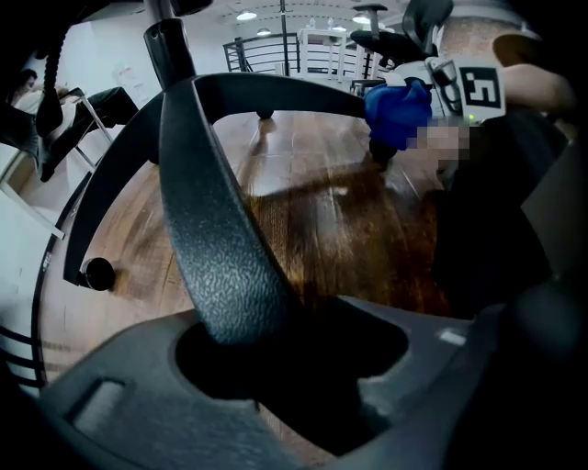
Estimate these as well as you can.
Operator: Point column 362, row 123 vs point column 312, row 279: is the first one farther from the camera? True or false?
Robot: True.
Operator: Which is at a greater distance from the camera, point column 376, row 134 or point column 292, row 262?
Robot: Point column 376, row 134.
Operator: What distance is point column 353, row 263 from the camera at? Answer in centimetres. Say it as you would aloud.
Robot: Fifteen centimetres.
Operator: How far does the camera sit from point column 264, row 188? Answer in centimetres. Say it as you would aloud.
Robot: Twenty-two centimetres.
